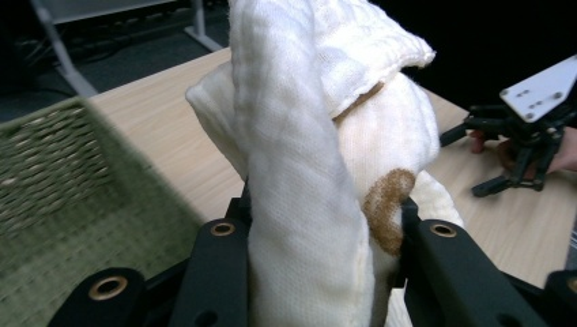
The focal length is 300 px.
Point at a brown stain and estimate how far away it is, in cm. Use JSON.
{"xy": [385, 209], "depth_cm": 7.7}
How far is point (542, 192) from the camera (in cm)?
41.6
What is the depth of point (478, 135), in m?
0.437
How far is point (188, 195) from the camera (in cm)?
34.0
